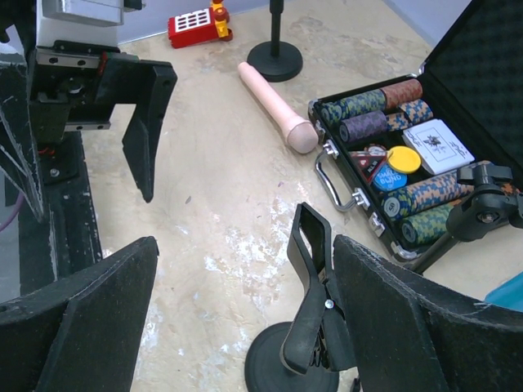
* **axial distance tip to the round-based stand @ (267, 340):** 8.8 cm
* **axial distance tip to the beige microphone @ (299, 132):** 37.2 cm
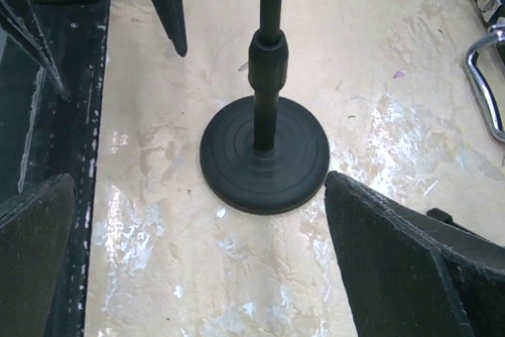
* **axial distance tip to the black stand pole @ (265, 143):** 15.0 cm
